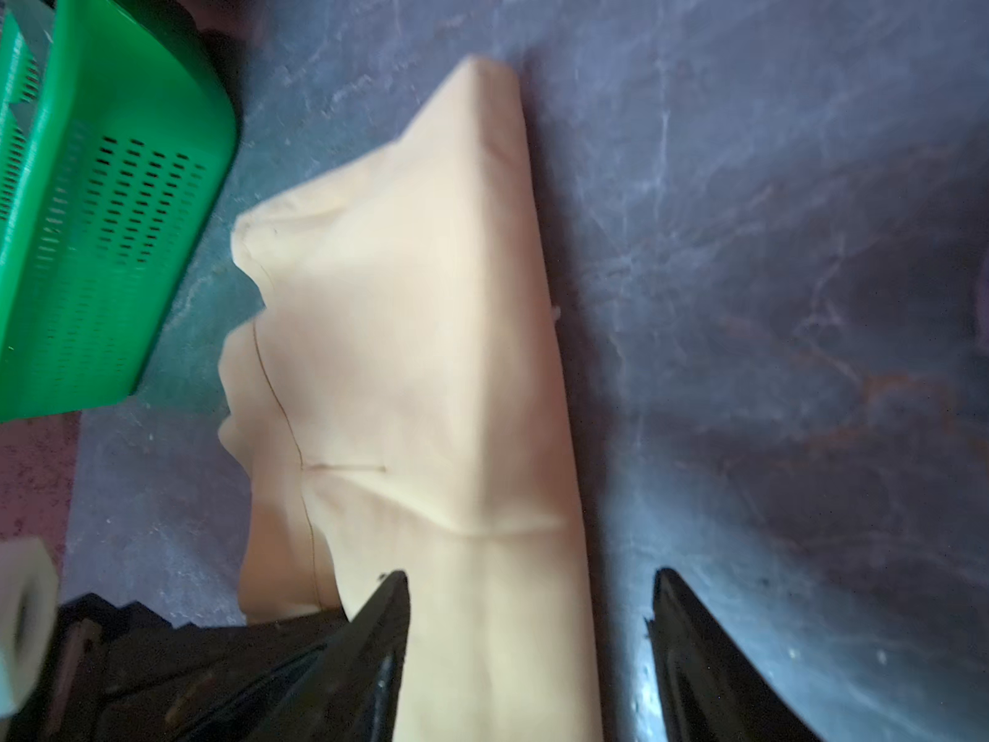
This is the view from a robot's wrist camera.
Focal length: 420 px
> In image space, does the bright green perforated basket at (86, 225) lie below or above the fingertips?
above
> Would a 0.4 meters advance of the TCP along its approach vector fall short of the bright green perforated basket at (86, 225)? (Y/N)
N
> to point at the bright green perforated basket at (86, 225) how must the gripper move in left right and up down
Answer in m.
left: 0.293; up: 0.041
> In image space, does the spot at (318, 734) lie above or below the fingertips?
below
